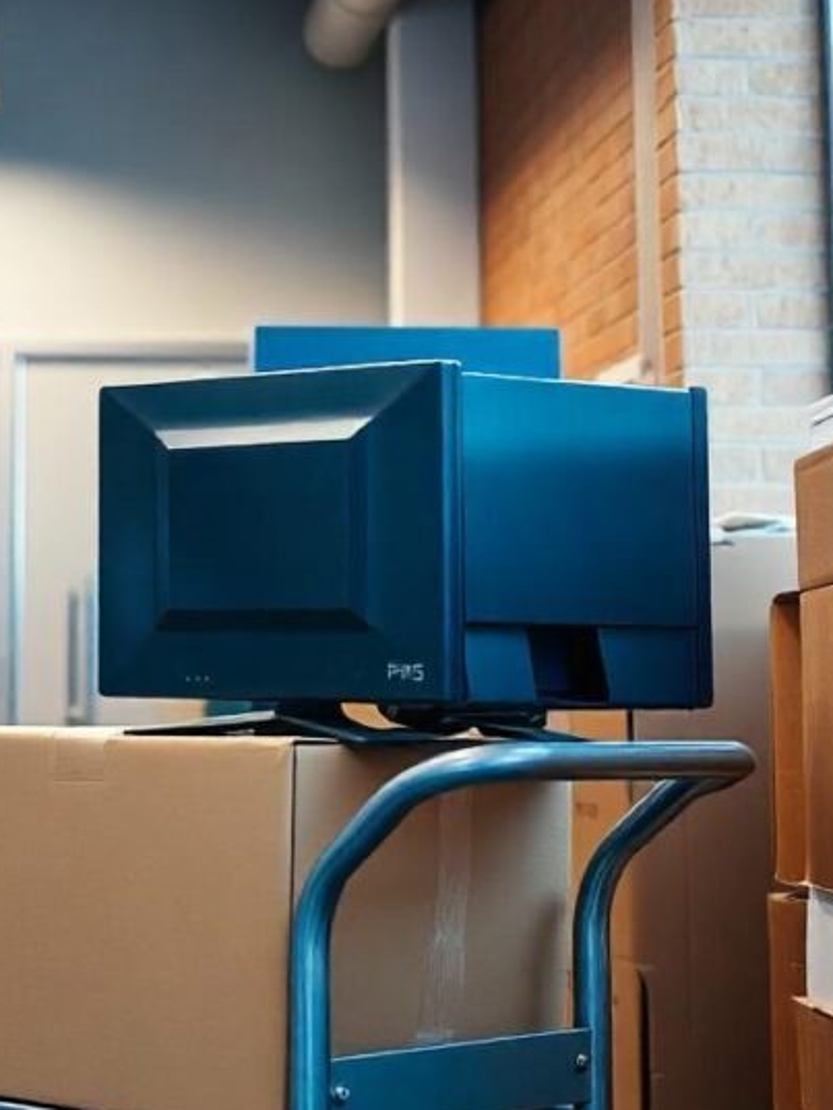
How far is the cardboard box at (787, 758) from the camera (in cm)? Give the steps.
Edge pixels: (785, 590), (789, 890)
Actual span ~ 40.0 cm
Span in the image = sqrt((789 - 785)**2 + (890 - 590)**2) = 300 px
Focal length ~ 2170 px
Depth = focal length * actual span / span in the image = 2170 * 40.0 / 300 = 289.3 cm
